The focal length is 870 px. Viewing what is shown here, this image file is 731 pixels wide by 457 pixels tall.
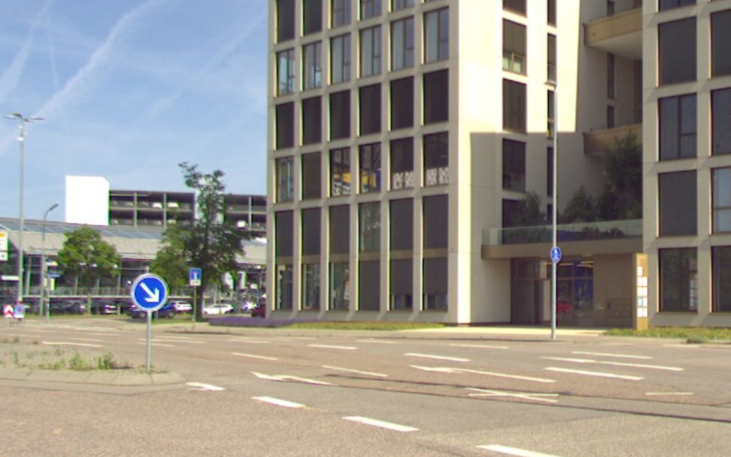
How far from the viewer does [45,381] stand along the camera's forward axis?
56.3 ft

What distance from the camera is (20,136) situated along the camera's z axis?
66866 millimetres

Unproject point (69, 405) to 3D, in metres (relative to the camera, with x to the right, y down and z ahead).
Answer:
(-4.77, 2.68, 14.15)

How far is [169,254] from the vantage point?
223 feet

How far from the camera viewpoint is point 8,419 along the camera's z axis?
12.6 meters

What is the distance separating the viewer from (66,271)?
80.6 m

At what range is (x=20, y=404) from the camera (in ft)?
47.5

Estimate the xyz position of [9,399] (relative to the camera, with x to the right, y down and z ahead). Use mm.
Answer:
(-6139, 2790, 15469)

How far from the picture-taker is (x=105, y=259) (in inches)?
3238

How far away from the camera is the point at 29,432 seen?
1121 centimetres

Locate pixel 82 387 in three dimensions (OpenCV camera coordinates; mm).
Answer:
(-5368, 2838, 16594)

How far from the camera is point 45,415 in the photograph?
511 inches
